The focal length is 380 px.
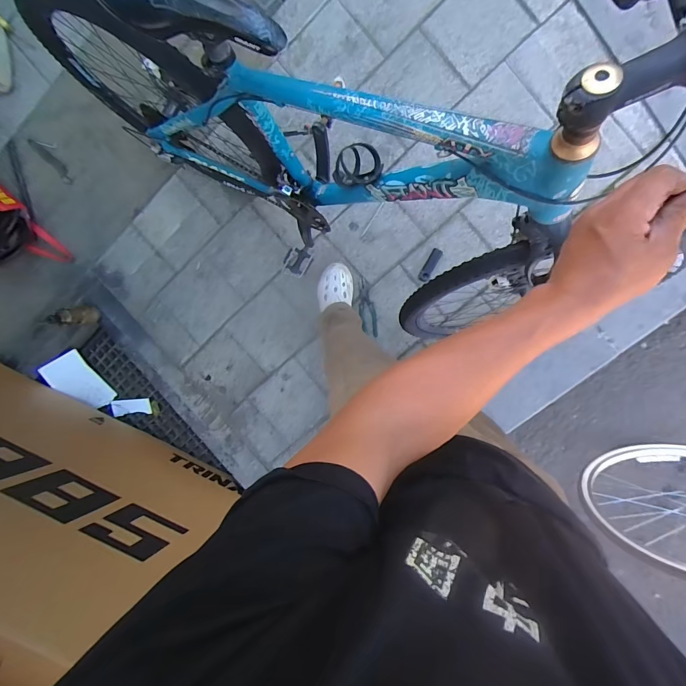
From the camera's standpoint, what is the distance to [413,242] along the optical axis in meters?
1.168

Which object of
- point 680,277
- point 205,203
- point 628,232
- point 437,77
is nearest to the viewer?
point 628,232

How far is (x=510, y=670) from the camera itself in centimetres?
16.4

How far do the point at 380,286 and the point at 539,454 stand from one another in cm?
85.0

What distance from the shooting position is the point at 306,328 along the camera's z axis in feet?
3.986

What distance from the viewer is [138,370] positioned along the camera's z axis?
4.021 ft

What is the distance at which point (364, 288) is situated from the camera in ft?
3.894

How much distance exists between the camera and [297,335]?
4.029 ft

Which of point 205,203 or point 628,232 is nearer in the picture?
point 628,232

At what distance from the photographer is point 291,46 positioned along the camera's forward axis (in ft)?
4.190

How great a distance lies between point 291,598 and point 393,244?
3.590 ft

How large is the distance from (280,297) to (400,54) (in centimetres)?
84.8

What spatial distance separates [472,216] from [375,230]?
0.971 ft

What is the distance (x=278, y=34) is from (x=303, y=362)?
2.745 ft

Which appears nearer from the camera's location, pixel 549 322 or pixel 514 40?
pixel 549 322

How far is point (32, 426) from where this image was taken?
0.465 metres

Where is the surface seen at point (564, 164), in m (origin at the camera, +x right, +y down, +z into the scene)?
(0.242, -0.195, 0.413)

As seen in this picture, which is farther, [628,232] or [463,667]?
[628,232]

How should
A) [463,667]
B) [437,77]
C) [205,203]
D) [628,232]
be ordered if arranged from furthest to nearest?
[205,203] > [437,77] > [628,232] > [463,667]

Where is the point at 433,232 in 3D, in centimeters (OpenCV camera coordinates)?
(27.9, -33.9, 116.1)

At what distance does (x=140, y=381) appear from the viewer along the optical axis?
1218 mm

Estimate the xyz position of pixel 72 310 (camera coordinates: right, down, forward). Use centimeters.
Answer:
(-84.7, -10.0, 118.2)

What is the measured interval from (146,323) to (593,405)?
4.990 feet
